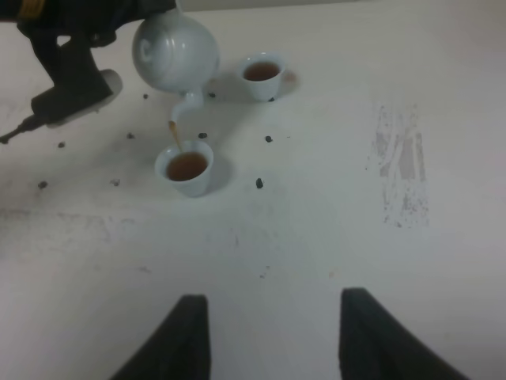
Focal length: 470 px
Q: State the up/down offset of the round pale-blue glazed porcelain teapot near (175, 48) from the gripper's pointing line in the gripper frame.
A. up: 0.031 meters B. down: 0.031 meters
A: A. up: 0.031 meters
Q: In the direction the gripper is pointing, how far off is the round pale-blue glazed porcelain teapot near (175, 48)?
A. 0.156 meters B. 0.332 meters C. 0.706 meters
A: B. 0.332 meters
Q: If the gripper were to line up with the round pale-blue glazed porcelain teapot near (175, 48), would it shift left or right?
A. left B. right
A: A. left
